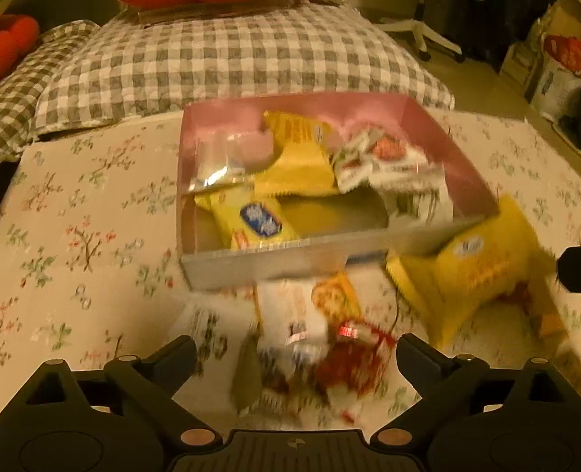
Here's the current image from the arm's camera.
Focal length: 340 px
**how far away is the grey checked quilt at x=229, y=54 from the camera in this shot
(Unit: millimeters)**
374 mm.

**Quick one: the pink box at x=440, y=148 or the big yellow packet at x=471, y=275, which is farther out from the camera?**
The pink box.

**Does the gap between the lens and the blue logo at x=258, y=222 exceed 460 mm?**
No.

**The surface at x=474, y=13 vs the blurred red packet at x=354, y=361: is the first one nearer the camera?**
No.

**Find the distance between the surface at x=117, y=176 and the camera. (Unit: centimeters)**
30.3 cm.

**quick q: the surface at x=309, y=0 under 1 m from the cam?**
Yes.

